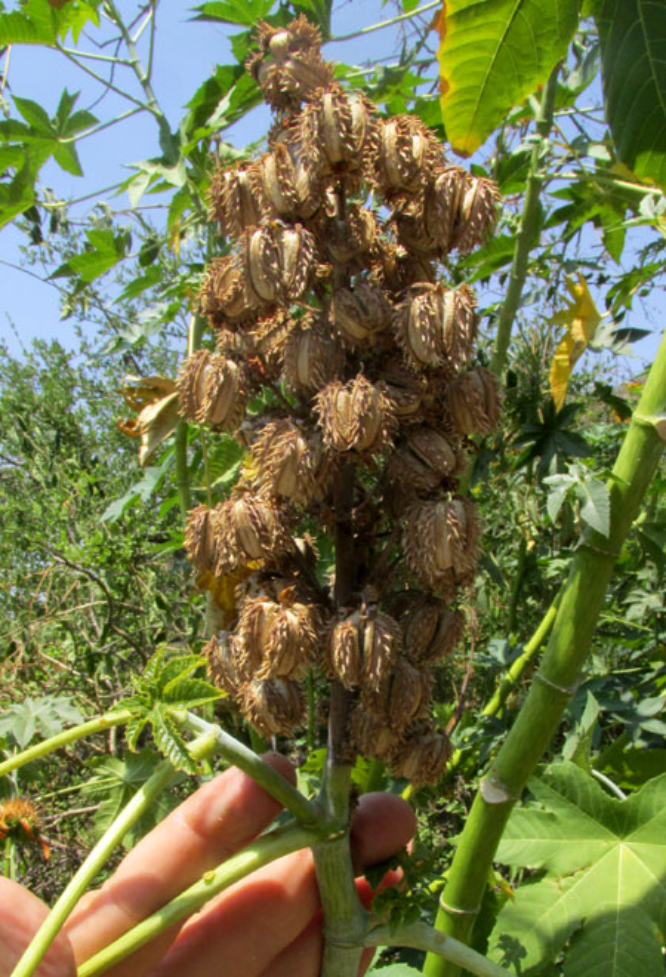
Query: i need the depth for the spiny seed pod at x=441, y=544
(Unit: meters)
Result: 0.29 meters
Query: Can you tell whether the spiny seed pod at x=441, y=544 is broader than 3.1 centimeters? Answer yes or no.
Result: No
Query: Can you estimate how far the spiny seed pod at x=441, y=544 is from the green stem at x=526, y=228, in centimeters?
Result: 18 centimeters
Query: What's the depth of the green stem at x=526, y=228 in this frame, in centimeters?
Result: 43 centimeters
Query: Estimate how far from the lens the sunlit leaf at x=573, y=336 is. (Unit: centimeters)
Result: 49 centimeters
